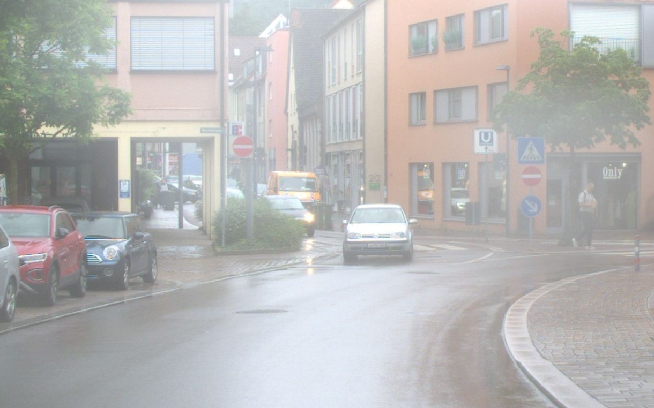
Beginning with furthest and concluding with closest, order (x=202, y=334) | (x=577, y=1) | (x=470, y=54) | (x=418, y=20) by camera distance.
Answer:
(x=418, y=20) > (x=470, y=54) > (x=577, y=1) > (x=202, y=334)

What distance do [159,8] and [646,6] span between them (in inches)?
881

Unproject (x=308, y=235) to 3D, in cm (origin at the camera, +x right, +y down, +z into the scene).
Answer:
(-51, 88, 5080)

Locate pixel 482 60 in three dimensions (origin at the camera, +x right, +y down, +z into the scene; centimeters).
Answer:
(597, -546, 7047)

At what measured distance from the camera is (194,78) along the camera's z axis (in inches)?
2040

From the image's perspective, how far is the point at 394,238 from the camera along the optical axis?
46038 millimetres

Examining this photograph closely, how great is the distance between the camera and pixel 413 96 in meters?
78.2

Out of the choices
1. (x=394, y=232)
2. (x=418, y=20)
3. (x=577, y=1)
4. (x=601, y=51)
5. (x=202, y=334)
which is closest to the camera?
(x=202, y=334)

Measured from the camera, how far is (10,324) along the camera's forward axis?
25.1m

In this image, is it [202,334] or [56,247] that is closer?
[202,334]

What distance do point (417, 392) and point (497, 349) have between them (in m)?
42.4

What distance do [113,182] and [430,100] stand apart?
67.3ft

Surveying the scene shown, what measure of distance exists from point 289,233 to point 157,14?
7389mm

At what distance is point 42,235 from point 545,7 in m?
39.4

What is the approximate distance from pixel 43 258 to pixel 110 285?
6582 mm

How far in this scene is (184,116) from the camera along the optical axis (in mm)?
51776

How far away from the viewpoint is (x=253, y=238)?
1969 inches

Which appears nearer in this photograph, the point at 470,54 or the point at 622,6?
the point at 622,6

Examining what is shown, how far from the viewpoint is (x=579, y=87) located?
5315cm

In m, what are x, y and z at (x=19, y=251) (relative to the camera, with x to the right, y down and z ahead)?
(-4.20, 0.65, 25.10)

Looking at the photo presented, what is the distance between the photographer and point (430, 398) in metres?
15.2

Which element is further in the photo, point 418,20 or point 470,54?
point 418,20

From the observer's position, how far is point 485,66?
229ft
